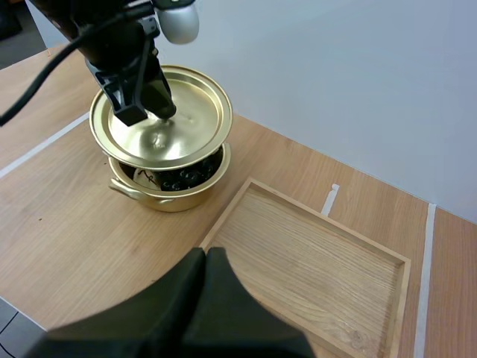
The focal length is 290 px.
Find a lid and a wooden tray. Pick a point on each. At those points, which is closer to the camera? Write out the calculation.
Lid: at (158, 145), depth ≈ 33.8 cm
Wooden tray: at (335, 283), depth ≈ 37.8 cm
Comparison: 33.8 < 37.8
Closer to the camera: lid
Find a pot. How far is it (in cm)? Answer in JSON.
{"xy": [171, 201], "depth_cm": 37.3}
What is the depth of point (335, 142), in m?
0.506
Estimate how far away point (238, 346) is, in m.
0.043
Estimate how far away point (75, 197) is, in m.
0.412
